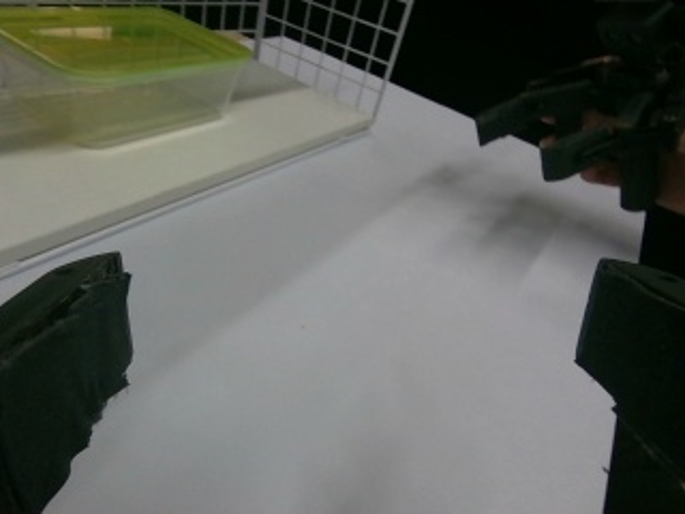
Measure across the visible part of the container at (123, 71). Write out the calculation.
True size ~ 14.5 cm
Opposite edges: (7, 77), (236, 77)
Size in pixels = 236 - 7 = 229 px
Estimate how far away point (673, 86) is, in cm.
28.5
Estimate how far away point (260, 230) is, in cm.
28.2
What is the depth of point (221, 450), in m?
0.168
